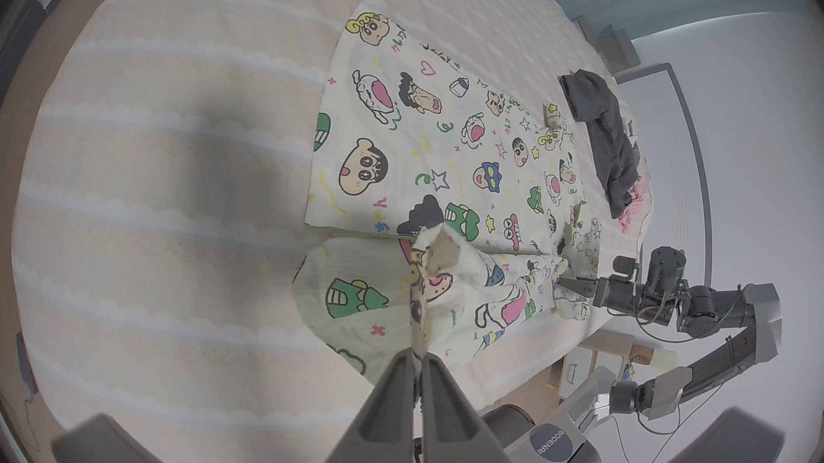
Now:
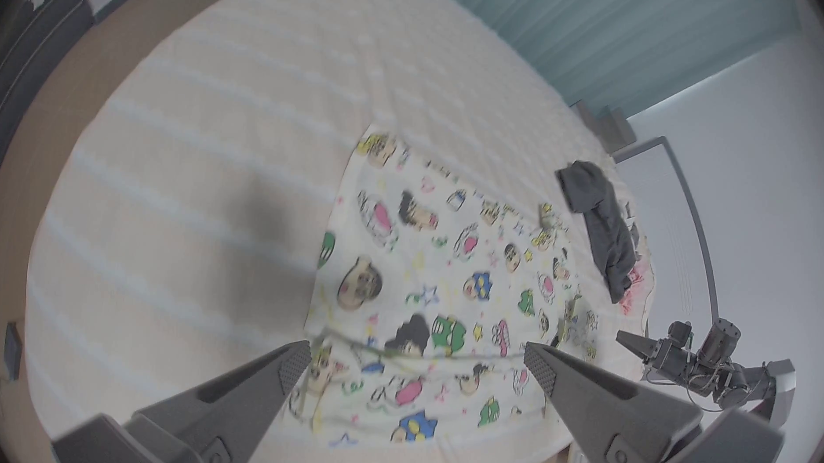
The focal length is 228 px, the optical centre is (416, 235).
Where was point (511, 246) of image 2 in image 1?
[518, 140]
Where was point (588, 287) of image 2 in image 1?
[591, 197]
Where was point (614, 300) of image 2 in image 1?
[614, 215]
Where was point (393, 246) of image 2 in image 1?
[397, 125]
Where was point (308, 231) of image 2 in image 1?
[299, 116]
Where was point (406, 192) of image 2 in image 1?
[405, 73]
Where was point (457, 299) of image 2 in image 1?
[468, 187]
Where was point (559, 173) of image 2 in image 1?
[562, 79]
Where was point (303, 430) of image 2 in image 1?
[316, 339]
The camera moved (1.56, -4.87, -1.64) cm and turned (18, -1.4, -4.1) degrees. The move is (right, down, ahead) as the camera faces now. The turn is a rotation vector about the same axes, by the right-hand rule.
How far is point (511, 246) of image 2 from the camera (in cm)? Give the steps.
In image 1: (518, 140)
Lens distortion: too large to triangulate
Estimated depth ≈ 36.5 cm
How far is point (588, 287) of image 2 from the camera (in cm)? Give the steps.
In image 1: (591, 197)
Lens distortion: too large to triangulate
Estimated depth ≈ 52.4 cm
